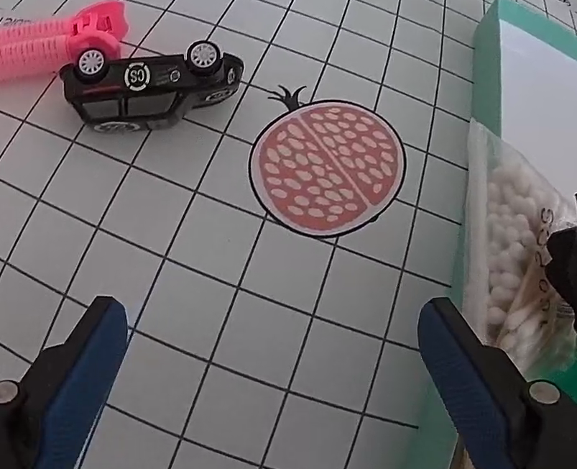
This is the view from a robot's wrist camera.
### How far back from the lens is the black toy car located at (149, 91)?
6.0 inches.

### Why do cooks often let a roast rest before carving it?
Resting helps the meat keep its juices when it is cut.

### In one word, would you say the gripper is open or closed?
Open

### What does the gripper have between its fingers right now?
Nothing

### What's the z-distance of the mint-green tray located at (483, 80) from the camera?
7.9 inches.

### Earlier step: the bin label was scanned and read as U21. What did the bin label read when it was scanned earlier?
U21

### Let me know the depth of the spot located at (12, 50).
6.1 inches.

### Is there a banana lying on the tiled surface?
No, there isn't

